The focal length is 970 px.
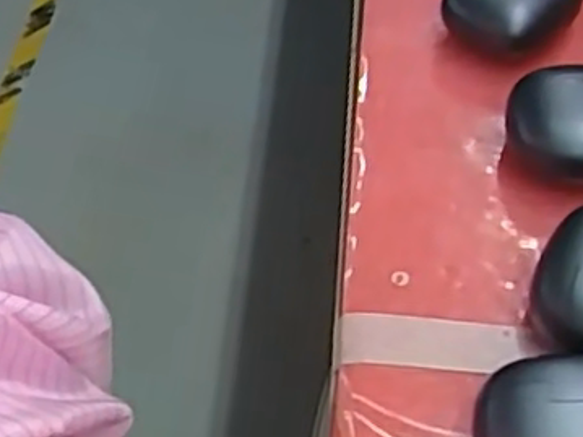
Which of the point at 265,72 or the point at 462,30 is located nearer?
the point at 462,30

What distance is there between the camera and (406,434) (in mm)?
303

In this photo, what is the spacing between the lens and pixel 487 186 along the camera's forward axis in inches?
14.44

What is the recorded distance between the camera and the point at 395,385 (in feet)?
1.03

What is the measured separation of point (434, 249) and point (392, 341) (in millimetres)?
40

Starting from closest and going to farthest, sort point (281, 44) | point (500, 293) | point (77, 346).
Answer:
point (77, 346), point (500, 293), point (281, 44)

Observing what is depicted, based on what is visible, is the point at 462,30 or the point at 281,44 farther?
the point at 281,44

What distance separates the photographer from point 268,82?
2.23 metres

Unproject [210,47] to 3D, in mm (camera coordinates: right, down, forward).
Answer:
(-193, -406, 2287)

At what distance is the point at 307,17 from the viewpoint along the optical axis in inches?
84.82

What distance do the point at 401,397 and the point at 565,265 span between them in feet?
0.22

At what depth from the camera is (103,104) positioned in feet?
7.67

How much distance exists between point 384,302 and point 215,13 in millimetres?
2017

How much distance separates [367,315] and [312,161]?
1880 mm

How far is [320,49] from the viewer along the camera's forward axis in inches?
84.46

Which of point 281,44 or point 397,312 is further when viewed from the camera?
point 281,44

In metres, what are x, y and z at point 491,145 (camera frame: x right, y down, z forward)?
(0.079, -0.029, 0.379)

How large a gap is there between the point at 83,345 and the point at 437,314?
12.1cm

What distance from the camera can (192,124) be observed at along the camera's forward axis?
7.481 feet

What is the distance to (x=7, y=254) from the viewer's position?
0.901 feet

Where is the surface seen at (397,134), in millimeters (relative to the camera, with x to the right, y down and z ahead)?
(43, -34, 389)

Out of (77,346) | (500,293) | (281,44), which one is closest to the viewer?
(77,346)

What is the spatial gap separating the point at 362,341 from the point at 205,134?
2004 mm
